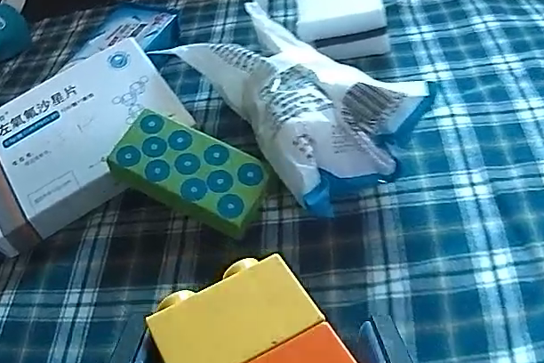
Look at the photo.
Q1. which way does the white packet at pixel x=324, y=121 move in the image to get to the yellow-orange block at pixel x=254, y=310, up or down?
A1. down

Q2. If the white packet at pixel x=324, y=121 stays put, does the yellow-orange block at pixel x=254, y=310 need a nudge closer to the camera or farther from the camera to meet it?
A2. farther

